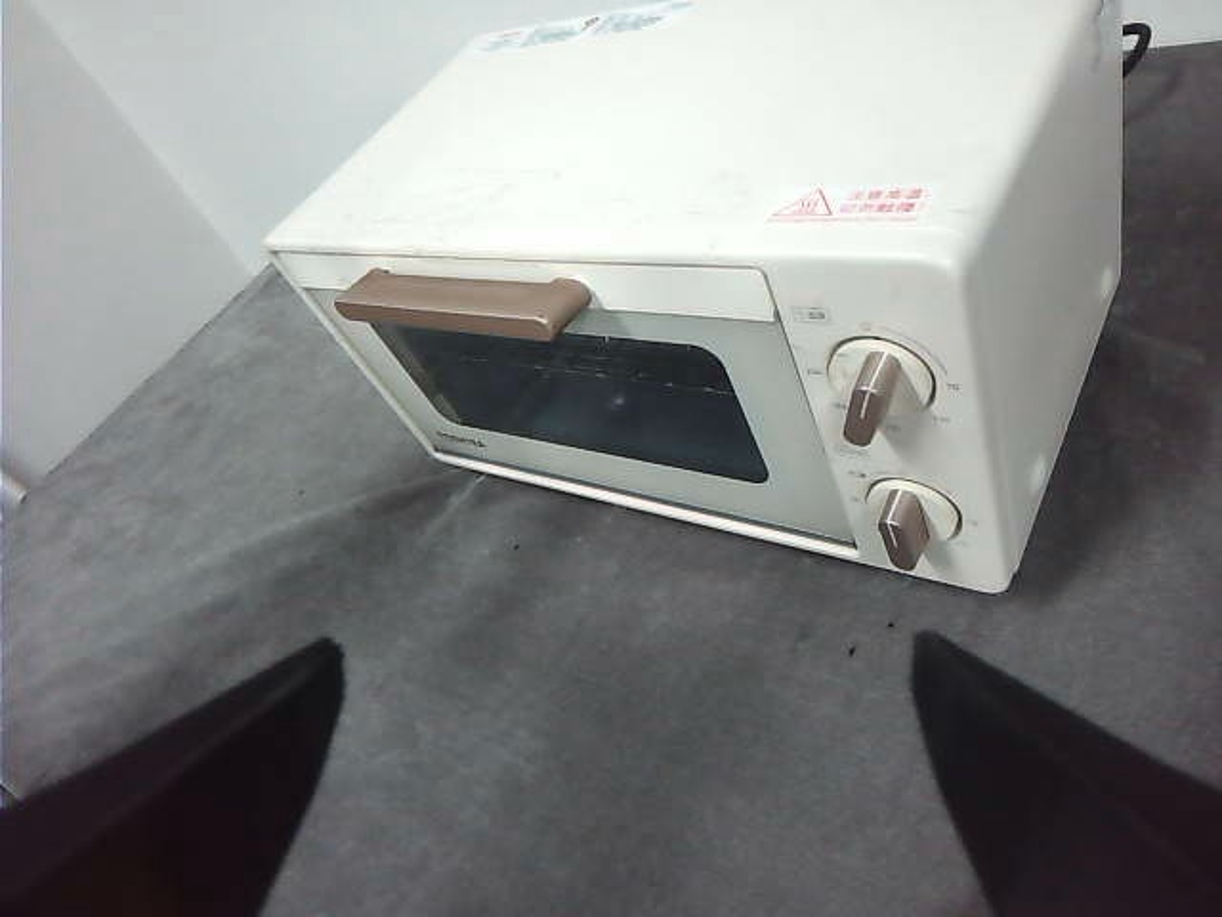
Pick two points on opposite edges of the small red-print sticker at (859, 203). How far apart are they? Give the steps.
Real size: about 4.6 cm
Edge pixels: (789, 203), (927, 203)
Size in the image = 927 - 789 = 138 px
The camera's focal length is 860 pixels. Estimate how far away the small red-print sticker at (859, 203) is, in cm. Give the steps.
Depth = focal length * real size / size in the image = 860 * 4.6 / 138 = 28.7 cm
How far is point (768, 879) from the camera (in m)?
0.346
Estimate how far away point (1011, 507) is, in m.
0.330
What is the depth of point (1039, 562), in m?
0.392
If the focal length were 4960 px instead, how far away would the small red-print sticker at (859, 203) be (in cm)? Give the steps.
Depth = focal length * real size / size in the image = 4960 * 4.6 / 138 = 165.3 cm
